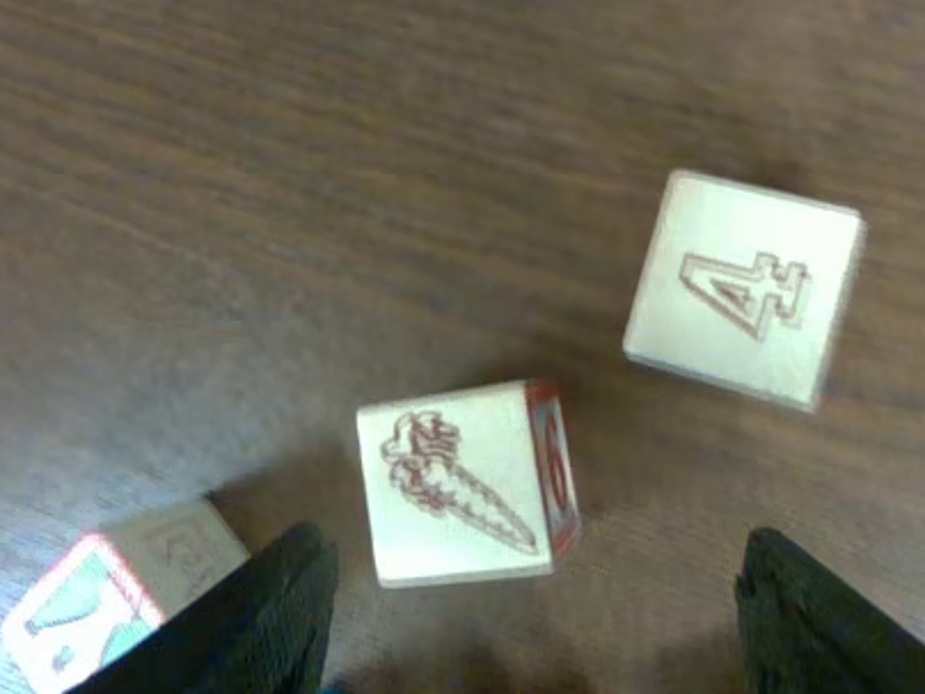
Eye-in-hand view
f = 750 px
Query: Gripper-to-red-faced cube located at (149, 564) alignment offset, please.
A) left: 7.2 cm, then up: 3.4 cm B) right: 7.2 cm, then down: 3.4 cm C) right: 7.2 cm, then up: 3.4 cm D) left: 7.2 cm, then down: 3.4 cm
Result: D
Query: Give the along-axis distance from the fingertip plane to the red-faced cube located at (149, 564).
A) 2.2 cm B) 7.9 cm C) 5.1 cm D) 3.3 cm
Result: D
